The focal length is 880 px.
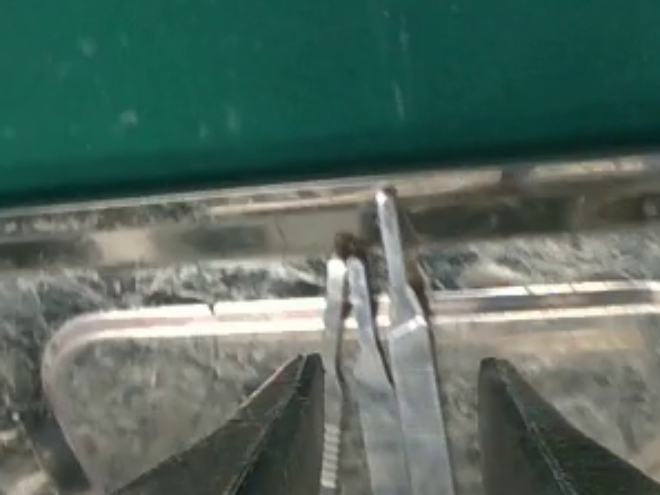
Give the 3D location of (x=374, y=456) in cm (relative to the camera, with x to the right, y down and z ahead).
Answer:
(1.1, 5.0, 20.9)

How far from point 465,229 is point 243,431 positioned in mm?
77

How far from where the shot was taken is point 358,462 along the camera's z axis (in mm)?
211

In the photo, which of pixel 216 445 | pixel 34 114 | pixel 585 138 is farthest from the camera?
pixel 34 114

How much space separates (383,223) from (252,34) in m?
0.04

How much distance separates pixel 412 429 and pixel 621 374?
5.0 centimetres

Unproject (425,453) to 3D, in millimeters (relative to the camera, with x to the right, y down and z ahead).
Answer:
(23, 49, 204)

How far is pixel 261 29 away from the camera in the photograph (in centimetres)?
16.0

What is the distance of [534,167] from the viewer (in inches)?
6.29

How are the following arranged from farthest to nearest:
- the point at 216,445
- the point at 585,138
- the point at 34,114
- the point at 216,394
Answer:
the point at 216,394 > the point at 34,114 > the point at 585,138 > the point at 216,445

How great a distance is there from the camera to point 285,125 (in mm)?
169

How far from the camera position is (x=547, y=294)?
174mm

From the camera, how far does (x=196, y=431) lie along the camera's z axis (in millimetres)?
219

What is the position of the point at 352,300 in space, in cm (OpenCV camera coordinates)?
(0.5, 1.1, 18.6)

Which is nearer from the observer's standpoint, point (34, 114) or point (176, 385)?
point (34, 114)

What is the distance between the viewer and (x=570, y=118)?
0.15 meters

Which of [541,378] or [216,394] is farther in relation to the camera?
[216,394]

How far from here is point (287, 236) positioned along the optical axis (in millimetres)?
182

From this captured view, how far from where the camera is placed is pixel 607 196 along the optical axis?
0.16m

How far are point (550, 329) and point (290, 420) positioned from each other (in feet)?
0.27

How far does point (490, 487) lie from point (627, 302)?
63mm

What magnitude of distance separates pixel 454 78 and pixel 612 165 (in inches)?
1.28

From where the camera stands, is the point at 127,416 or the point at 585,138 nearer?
the point at 585,138
